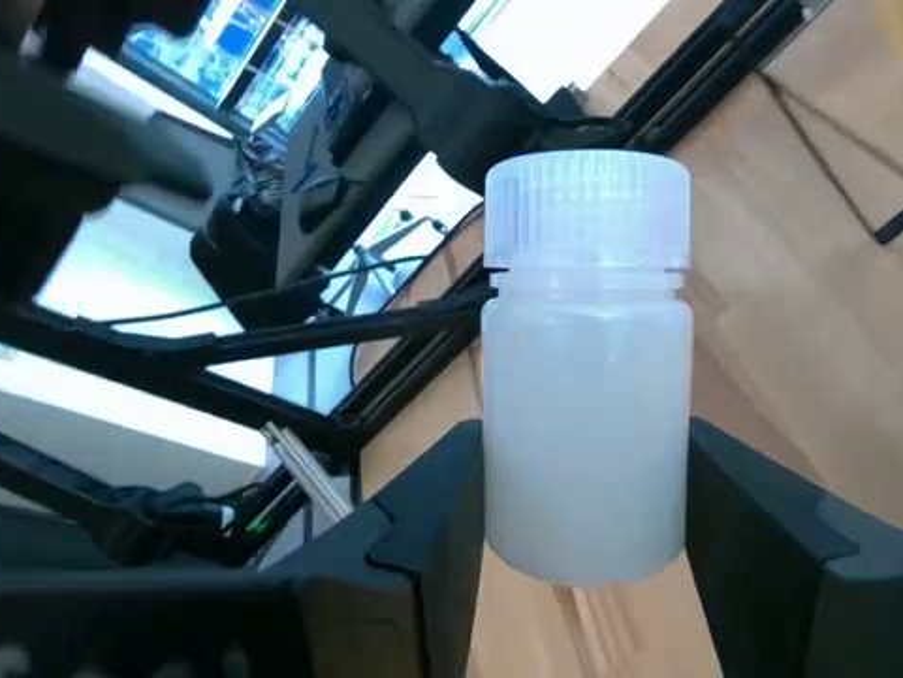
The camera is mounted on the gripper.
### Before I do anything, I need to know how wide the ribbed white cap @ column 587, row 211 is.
Approximately 1.6 cm.

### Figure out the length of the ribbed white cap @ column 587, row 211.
Approximately 3.1 cm.

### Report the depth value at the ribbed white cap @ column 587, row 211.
Approximately 8.7 cm.

